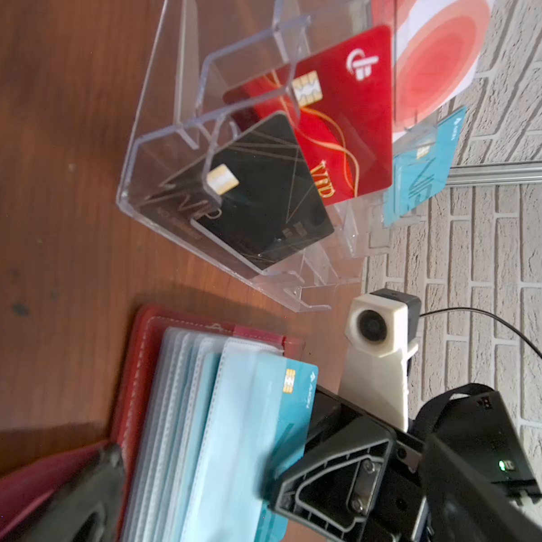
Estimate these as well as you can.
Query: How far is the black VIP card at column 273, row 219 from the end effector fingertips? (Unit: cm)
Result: 8.5cm
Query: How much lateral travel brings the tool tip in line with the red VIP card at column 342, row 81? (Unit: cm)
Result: right: 2.4cm
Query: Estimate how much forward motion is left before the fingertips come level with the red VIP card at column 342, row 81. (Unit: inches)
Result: 2.2in
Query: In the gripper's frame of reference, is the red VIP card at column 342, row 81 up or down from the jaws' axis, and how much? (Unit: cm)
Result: up: 9.8cm
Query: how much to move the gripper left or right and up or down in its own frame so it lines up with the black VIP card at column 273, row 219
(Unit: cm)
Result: right: 0.2cm, then up: 5.1cm
